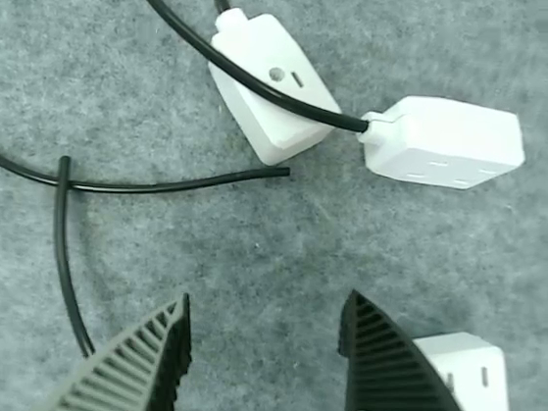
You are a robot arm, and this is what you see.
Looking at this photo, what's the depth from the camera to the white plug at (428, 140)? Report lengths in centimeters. 13.7
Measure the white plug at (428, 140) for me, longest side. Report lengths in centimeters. 5.2
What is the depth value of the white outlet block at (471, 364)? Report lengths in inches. 5.4
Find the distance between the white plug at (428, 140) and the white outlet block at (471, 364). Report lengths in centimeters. 6.9
